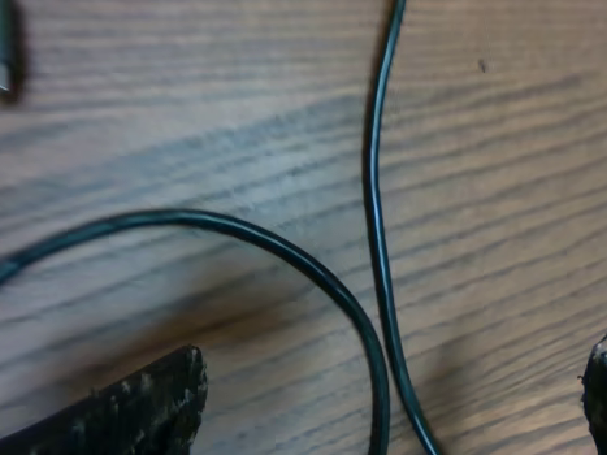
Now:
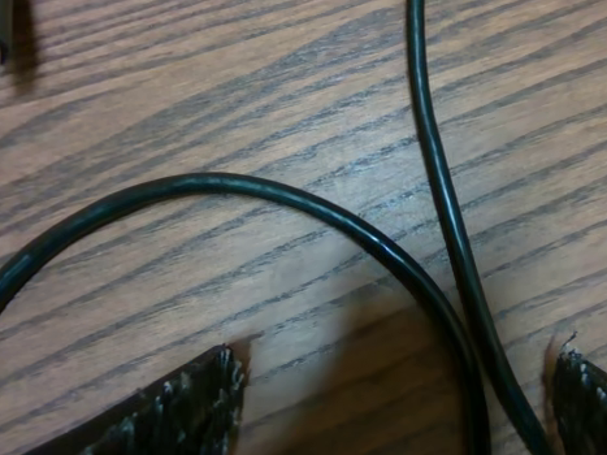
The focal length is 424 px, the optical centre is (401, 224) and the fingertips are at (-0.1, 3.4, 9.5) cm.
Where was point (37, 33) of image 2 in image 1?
[26, 47]
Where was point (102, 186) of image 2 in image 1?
[88, 205]
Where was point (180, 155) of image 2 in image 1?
[165, 187]
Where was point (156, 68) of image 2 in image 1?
[149, 106]
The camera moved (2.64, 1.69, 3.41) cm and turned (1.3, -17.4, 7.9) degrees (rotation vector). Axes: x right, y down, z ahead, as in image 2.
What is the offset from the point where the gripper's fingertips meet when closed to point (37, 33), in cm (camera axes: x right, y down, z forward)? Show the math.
Same point in image 1: (26, 47)
Lens distortion: small
Without the rotation = (26, 47) rotated by (-1.3, 17.4, -7.9) degrees = (198, 125)
Disparity in x = 198 - 37 = 161 px
Pixels from centre = 198 - 401 = -203 px
Depth = (focal length · move right - pixels from centre · move ahead) / disparity = (424 · 2.64 - (-203) · 3.41) / 161 = (1119.36 - (-692.23)) / 161 = 1811.59 / 161 = 11.3 cm
Right of the camera ≈ -9.9 cm
Down from the camera ≈ -5.1 cm
Offset = (right, down, depth) - fingertips = (-9.9, -5.1, 11.3) - (-0.1, 3.4, 9.5) = (-9.8, -8.5, 1.8) cm
Would closing now pinch that exact spot? no
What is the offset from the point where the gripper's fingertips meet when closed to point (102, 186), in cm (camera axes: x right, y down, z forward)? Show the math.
Same point in image 1: (88, 205)
Lens distortion: small
Without the rotation = (88, 205) rotated by (-1.3, 17.4, -7.9) degrees = (255, 245)
Disparity in x = 255 - 102 = 153 px
Pixels from centre = 255 - 401 = -146 px
Depth = (focal length · move right - pixels from centre · move ahead) / disparity = (424 · 2.64 - (-146) · 3.41) / 153 = (1119.36 - (-497.86)) / 153 = 1617.22 / 153 = 10.6 cm
Right of the camera = (x - centre x) · depth / focal length = (102 - 401) · 10.6 / 424 = -7.5 cm
Down from the camera = (y - centre y) · depth / focal length = (186 - 224) · 10.6 / 424 = -1.0 cm
Offset = (right, down, depth) - fingertips = (-7.5, -1.0, 10.6) - (-0.1, 3.4, 9.5) = (-7.4, -4.4, 1.1) cm
Would closing now pinch that exact spot? no
